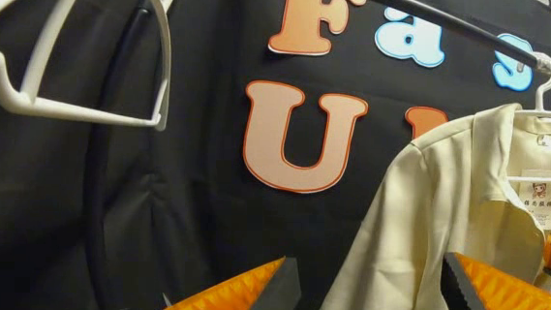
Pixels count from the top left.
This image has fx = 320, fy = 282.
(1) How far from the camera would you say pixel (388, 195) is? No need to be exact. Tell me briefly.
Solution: Along the camera's viewing axis, pixel (388, 195) is 0.39 m out.
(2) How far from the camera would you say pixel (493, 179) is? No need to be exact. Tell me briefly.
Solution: Along the camera's viewing axis, pixel (493, 179) is 0.29 m out.
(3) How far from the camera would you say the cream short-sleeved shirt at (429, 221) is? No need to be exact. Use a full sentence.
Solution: Along the camera's viewing axis, the cream short-sleeved shirt at (429, 221) is 0.35 m out.
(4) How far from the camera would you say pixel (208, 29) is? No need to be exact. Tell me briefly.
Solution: Along the camera's viewing axis, pixel (208, 29) is 0.87 m out.
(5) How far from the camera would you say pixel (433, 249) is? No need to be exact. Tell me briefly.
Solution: Along the camera's viewing axis, pixel (433, 249) is 0.33 m out.
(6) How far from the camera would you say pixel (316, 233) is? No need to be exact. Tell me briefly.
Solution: Along the camera's viewing axis, pixel (316, 233) is 0.83 m out.
